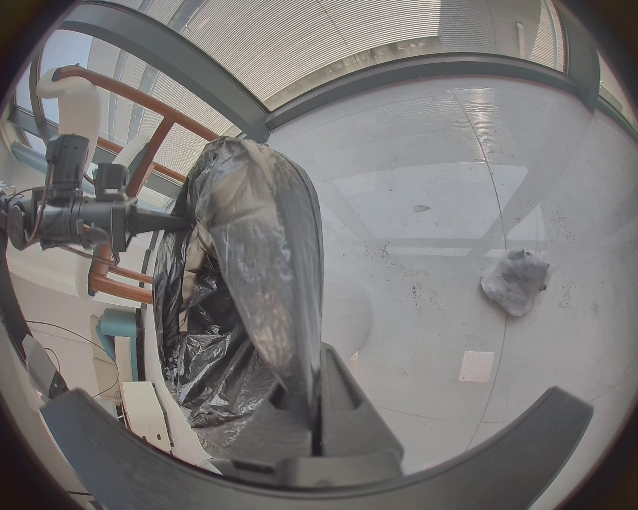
Could you check which is nearer to the camera, point (316, 112) or point (388, 357)?
Answer:
point (388, 357)
Please compute the straight-line distance between point (388, 357) and point (408, 292). No need to be exact.
Answer:
approximately 126 mm
Next, the distance between point (408, 342) and point (328, 121). No need to be exact.
Answer:
approximately 709 mm
Depth estimate for point (408, 342), please. No need to be exact.
Answer:
approximately 266 mm
Checking: how far is point (408, 292) from my camera right now? No need to be exact.
Answer:
approximately 290 mm
